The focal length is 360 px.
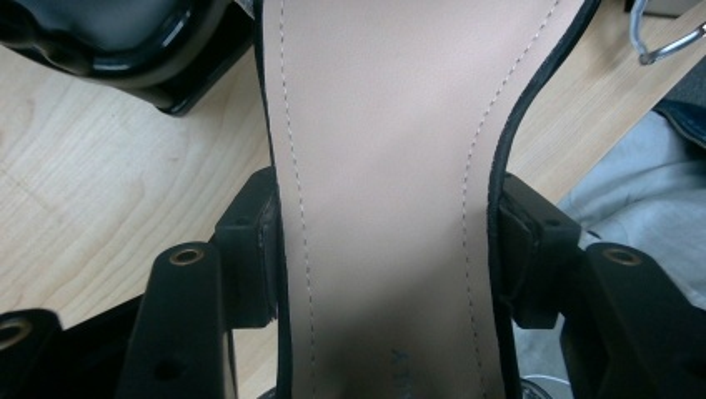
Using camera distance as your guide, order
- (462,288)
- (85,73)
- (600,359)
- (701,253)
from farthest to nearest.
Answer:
(701,253) → (85,73) → (462,288) → (600,359)

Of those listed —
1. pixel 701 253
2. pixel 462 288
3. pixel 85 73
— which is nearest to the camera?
pixel 462 288

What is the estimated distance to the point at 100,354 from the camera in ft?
0.22

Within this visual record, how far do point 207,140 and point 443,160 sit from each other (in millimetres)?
240

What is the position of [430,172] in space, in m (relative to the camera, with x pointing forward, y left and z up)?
(0.087, -0.019, 0.007)

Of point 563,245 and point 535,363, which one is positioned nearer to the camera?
point 563,245

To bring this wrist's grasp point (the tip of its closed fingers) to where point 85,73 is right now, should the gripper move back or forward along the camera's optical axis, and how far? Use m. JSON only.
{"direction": "forward", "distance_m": 0.062}

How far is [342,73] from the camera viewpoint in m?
0.08

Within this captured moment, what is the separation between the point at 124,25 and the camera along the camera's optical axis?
178 millimetres

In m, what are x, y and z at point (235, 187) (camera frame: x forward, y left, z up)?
(0.284, 0.092, 0.010)

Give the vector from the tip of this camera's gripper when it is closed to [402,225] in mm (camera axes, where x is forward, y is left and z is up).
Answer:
(-23, -2, -4)

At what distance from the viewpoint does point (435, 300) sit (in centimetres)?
8.8

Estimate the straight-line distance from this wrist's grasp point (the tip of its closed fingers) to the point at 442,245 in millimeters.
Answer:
28

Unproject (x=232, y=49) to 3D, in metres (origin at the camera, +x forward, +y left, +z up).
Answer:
(0.270, 0.091, 0.113)

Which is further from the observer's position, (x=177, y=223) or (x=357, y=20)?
(x=177, y=223)

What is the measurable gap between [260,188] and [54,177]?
0.28 meters

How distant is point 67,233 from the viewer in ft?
0.92

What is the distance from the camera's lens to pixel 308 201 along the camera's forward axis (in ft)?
0.29

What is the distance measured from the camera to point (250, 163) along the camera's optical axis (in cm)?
28.4

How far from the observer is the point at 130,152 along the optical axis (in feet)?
0.91

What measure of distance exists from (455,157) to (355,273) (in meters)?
0.04

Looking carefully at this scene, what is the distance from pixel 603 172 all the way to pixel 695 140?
0.350 feet

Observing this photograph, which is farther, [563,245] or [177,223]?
[177,223]

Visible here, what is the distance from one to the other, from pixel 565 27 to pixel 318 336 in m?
0.09

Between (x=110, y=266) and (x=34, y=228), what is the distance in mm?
64

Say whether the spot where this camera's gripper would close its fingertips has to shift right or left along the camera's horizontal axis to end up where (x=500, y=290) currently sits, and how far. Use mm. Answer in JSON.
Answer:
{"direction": "right", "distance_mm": 25}

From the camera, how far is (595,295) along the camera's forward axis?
0.209ft
